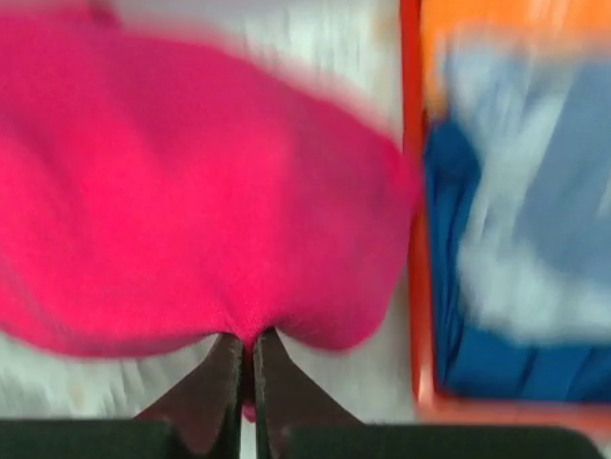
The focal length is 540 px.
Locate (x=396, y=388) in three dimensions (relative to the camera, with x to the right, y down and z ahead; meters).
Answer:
(0.070, 0.123, 0.414)

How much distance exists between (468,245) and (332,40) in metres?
0.28

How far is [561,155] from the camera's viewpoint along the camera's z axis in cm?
38.1

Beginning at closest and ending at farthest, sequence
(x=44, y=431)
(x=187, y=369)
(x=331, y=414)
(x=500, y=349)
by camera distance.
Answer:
(x=44, y=431), (x=331, y=414), (x=500, y=349), (x=187, y=369)

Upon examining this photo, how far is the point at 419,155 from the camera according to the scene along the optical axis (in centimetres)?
40.0

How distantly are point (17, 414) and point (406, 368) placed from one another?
358 mm

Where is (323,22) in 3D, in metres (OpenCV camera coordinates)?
(0.017, -0.213, 0.568)

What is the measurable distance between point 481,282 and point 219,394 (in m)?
0.31

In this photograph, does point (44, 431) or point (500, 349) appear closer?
point (44, 431)

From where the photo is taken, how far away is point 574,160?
0.38 m

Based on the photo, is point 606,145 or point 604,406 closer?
point 604,406

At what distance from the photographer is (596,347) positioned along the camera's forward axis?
35.0 cm

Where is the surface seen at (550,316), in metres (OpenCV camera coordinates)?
(0.164, 0.059, 0.372)

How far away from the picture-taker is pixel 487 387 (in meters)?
0.36

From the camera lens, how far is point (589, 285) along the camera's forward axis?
372mm

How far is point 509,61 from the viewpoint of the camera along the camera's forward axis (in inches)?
15.66

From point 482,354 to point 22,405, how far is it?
40.6 centimetres

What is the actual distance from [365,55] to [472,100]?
0.18 meters

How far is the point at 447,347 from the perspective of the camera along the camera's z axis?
36.1 centimetres

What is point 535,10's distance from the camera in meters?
0.47

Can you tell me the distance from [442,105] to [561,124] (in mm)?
80

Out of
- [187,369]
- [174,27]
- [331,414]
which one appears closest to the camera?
[331,414]

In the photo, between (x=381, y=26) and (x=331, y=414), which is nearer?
(x=331, y=414)
